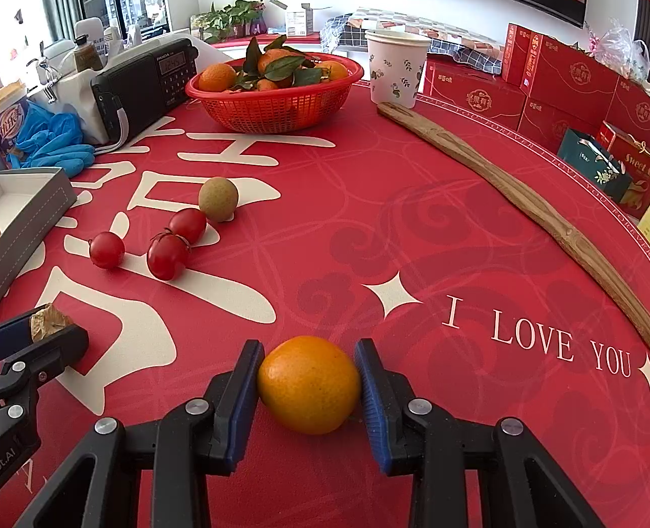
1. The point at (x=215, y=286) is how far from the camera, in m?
0.152 m
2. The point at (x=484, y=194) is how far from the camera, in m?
0.207 m
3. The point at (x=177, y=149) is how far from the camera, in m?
0.253 m
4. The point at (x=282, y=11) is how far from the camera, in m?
1.316 m
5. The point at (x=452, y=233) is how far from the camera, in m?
0.179 m
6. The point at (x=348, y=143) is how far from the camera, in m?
0.247 m
